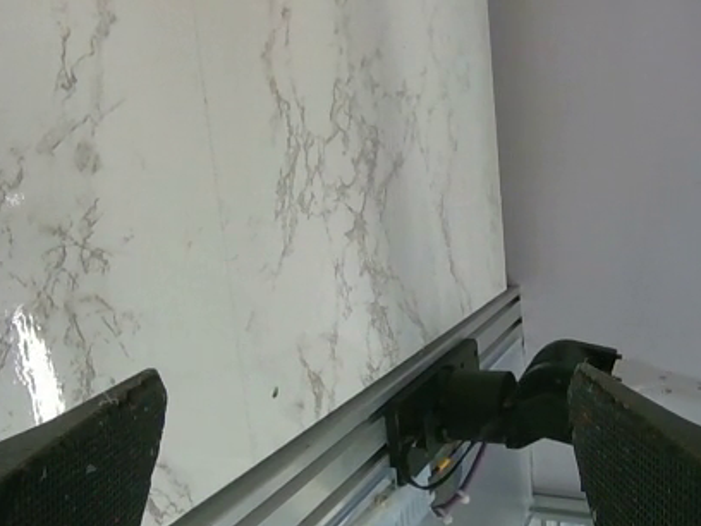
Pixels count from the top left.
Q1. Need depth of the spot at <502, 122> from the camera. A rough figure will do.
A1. 82 cm

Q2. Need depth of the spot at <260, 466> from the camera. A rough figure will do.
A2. 37 cm

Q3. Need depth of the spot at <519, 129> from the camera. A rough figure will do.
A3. 81 cm

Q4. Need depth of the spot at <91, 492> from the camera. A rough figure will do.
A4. 11 cm

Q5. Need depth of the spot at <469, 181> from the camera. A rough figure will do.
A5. 70 cm

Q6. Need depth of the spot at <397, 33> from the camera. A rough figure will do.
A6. 55 cm

